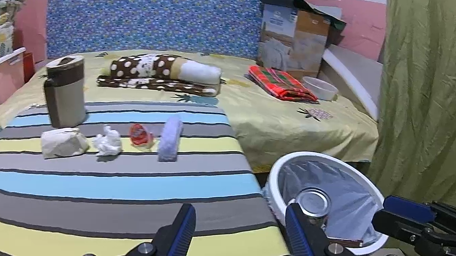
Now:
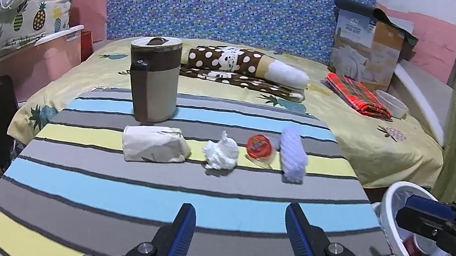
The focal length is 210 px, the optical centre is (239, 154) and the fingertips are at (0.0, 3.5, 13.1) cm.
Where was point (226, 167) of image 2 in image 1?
[110, 153]
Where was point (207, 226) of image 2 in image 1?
[87, 197]
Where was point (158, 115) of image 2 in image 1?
[70, 121]
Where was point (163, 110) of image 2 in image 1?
[73, 117]
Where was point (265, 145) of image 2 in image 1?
[144, 132]
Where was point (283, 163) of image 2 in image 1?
[158, 145]
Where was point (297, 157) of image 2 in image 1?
[168, 138]
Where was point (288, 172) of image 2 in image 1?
[160, 152]
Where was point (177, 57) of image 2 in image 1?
[80, 72]
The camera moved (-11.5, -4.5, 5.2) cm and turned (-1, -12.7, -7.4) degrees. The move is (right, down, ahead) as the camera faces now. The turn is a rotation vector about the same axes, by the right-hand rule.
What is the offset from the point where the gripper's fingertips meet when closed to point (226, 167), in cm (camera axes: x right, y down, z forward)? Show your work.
Match in image 1: (110, 153)
Lens distortion: too large to triangulate
Estimated depth ≈ 27.0 cm
Right of the camera = (x - centre x) × depth / focal length = (226 - 239) × 27.0 / 210 = -1.7 cm
Down from the camera = (y - centre y) × depth / focal length = (167 - 154) × 27.0 / 210 = 1.7 cm
From the fingertips = (right, down, depth) - fingertips = (-1.7, 1.7, 27.0) - (0.0, 3.5, 13.1) = (-1.7, -1.8, 13.9) cm
Is that point where the fingertips would close? no
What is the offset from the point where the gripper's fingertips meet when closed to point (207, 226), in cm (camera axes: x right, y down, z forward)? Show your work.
Match in image 1: (87, 197)
Lens distortion: too large to triangulate
Estimated depth ≈ 20.9 cm
Right of the camera ≈ -3.3 cm
Down from the camera ≈ 7.6 cm
From the fingertips = (right, down, depth) - fingertips = (-3.3, 7.6, 20.9) - (0.0, 3.5, 13.1) = (-3.3, 4.1, 7.8) cm
Is that point where the fingertips would close? no
